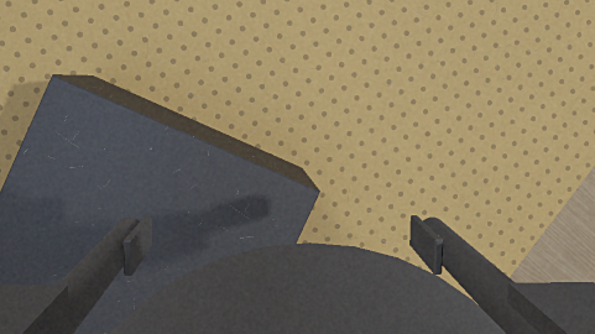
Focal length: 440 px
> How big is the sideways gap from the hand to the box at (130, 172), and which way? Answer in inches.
Should be 2.8 inches to the left.
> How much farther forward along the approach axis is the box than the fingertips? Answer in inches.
Looks like 2.8 inches.
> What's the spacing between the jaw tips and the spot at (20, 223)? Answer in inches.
The fingertips are 5.6 inches from the spot at (20, 223).
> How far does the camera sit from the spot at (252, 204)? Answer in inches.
That's 8.8 inches.
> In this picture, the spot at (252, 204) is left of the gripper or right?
Left, no doubt.
